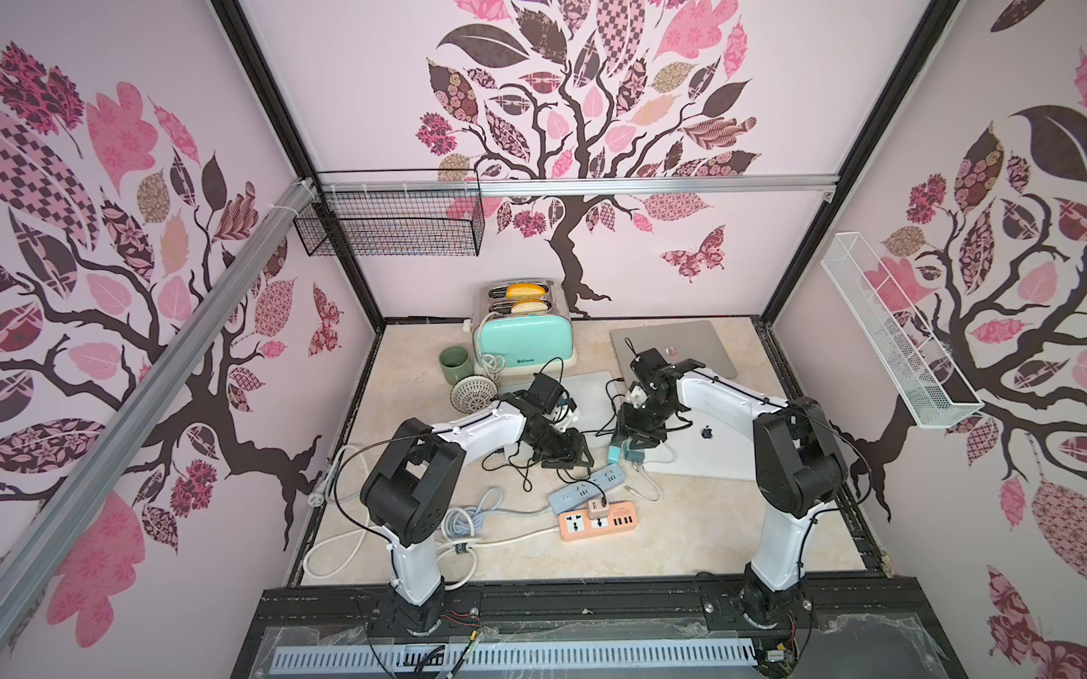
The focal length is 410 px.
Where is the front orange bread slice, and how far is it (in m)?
(522, 306), 0.998 m
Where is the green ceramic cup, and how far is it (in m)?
(456, 364), 1.074 m
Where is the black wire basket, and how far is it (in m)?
(437, 209), 0.952 m
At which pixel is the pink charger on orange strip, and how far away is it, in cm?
(595, 510), 80.6 cm
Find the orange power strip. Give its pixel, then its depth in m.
(621, 517), 0.837 m
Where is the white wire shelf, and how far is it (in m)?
(872, 304), 0.873 m
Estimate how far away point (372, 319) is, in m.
1.22
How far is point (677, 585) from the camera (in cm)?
78.7
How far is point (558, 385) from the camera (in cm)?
79.2
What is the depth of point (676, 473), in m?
0.92
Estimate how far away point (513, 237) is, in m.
1.07
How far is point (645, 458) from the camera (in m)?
0.94
